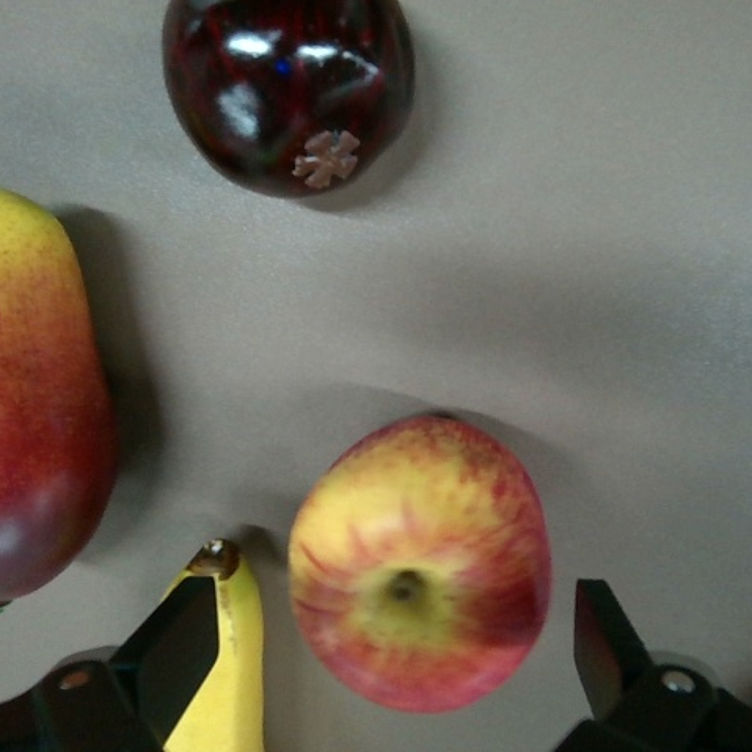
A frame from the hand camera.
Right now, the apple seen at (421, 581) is 2.7 centimetres from the gripper tips.
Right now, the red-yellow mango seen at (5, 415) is 11.4 centimetres from the gripper tips.
